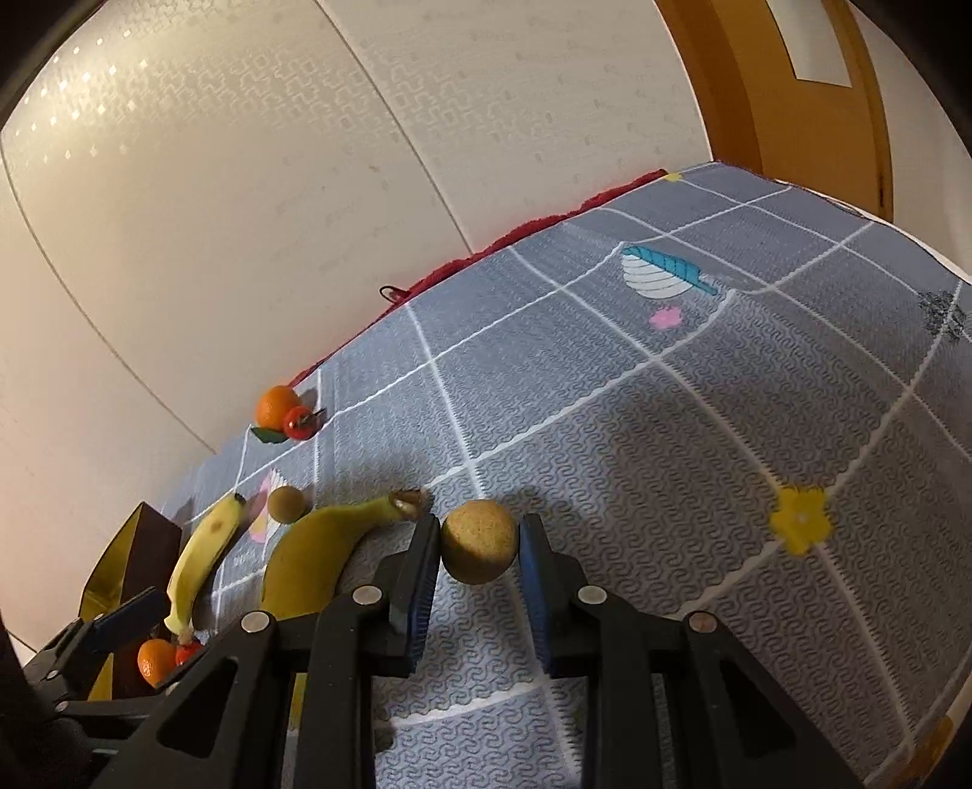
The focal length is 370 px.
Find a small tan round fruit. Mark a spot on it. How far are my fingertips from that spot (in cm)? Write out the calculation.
Where the fingertips would meet: pixel (480, 526), depth ≈ 12.9 cm
Small tan round fruit: pixel (480, 538), depth ≈ 11.3 cm
Ahead = object depth - fingertip depth = 11.3 - 12.9 = -1.6 cm
Right of the fingertips ≈ 0.0 cm
Down from the fingertips ≈ -0.1 cm
Total distance = √(ahead² + right² + down²) = √((-1.6)² + 0.0² + (-0.1)²) = 1.6 cm
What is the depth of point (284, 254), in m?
0.30
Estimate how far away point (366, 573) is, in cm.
16.4
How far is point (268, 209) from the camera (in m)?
0.27
